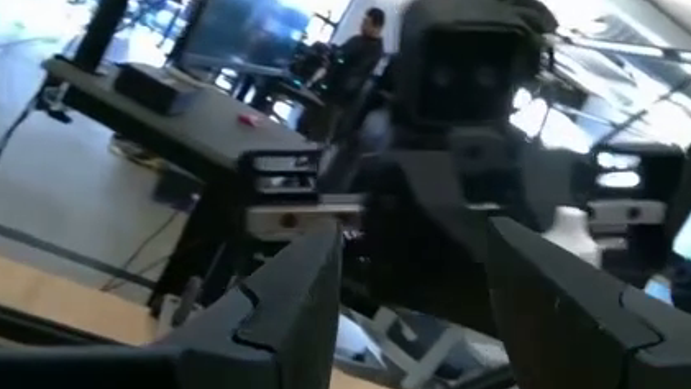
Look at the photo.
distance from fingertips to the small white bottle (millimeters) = 111
